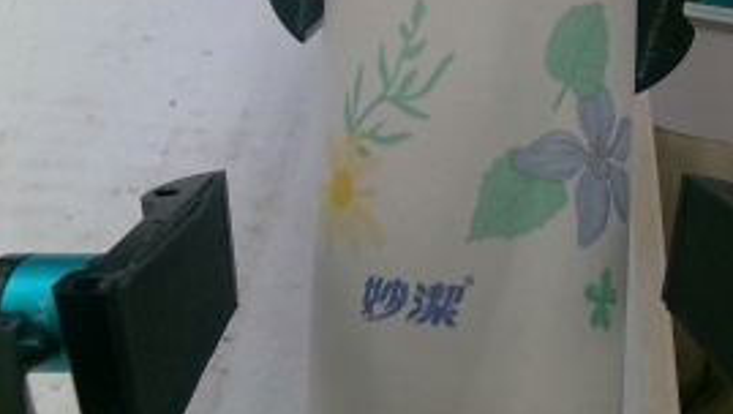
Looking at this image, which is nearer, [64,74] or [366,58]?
[366,58]

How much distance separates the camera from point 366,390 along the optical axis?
0.087 metres

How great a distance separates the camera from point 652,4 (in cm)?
10.4

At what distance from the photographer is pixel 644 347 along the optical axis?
202mm

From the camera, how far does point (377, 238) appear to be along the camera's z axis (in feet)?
0.285

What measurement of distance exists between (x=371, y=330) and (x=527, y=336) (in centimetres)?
2.2

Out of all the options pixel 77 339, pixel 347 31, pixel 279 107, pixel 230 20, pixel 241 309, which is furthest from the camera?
pixel 230 20

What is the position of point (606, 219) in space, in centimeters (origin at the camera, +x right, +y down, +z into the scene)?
(3.6, 0.2, 8.7)

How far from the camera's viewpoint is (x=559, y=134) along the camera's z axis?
8.4 cm

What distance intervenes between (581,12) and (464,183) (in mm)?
31

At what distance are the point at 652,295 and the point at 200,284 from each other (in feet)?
0.581

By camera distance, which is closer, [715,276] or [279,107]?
[715,276]

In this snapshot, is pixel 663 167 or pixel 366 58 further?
pixel 663 167

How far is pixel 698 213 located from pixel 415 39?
2.11 inches

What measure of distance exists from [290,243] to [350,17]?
146 mm

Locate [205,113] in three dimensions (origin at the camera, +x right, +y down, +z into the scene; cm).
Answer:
(-7.0, -4.1, 26.3)

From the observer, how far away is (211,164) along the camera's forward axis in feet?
0.821

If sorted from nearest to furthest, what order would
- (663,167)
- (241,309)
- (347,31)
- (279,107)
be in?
(347,31) < (241,309) < (279,107) < (663,167)

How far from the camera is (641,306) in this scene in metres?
0.210

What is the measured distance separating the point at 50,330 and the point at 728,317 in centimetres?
9.4

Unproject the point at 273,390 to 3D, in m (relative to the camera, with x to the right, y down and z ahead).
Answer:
(-0.031, 0.062, 0.202)

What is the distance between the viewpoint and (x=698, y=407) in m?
0.283

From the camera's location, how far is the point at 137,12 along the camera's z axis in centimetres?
29.8
